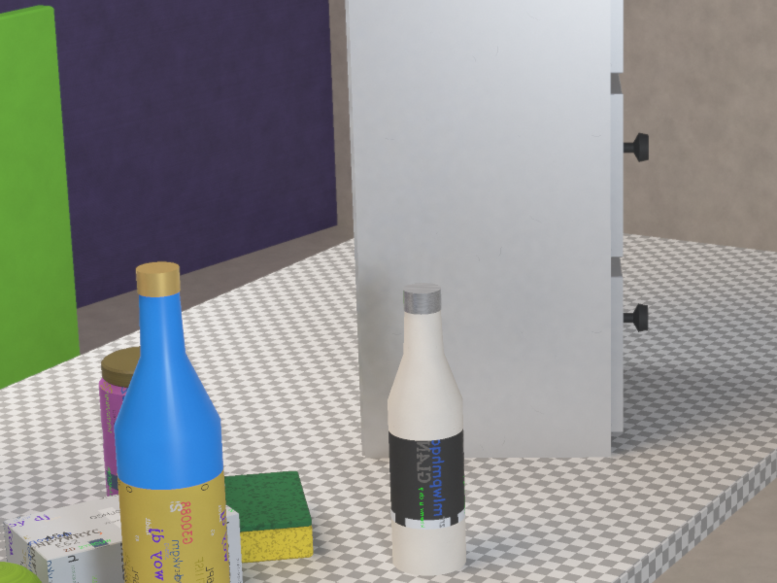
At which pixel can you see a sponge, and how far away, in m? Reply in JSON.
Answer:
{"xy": [271, 516], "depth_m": 1.734}

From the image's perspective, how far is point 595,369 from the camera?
6.265ft

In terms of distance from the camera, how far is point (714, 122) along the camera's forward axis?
535.5 cm

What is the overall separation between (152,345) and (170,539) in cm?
13.9

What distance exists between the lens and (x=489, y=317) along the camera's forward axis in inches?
74.90

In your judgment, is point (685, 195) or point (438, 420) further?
point (685, 195)

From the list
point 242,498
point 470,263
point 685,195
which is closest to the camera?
point 242,498

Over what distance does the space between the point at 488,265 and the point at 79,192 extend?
3712 mm

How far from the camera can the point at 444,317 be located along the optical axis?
190.6 cm

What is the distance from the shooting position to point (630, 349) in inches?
87.95

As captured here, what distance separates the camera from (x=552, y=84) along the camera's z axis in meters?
1.839

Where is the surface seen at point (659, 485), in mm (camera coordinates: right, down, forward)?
(239, 171, 1863)

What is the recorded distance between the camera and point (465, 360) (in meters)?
1.916

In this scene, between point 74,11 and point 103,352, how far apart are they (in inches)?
127.03

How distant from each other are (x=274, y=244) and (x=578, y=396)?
4.212 meters

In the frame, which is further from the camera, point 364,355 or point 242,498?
point 364,355

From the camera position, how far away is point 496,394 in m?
1.923

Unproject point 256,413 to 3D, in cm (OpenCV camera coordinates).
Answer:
(-12.9, 12.0, 207.7)
